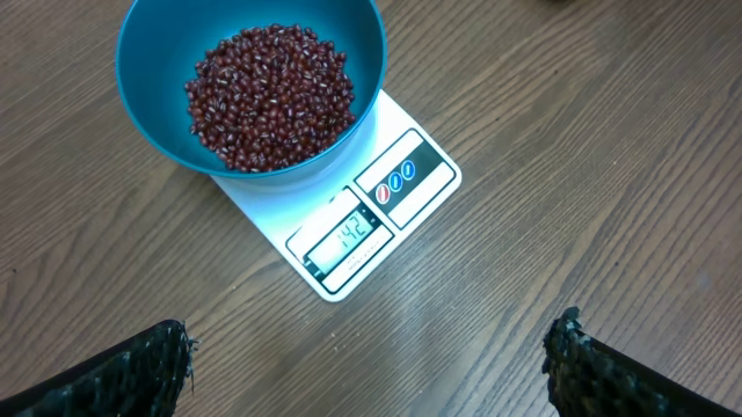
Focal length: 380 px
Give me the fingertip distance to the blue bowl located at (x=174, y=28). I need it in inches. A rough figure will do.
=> 11
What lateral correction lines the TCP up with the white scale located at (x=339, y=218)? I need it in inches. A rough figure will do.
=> left 1
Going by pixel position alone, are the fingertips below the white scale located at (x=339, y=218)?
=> yes
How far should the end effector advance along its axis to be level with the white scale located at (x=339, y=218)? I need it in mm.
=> 193
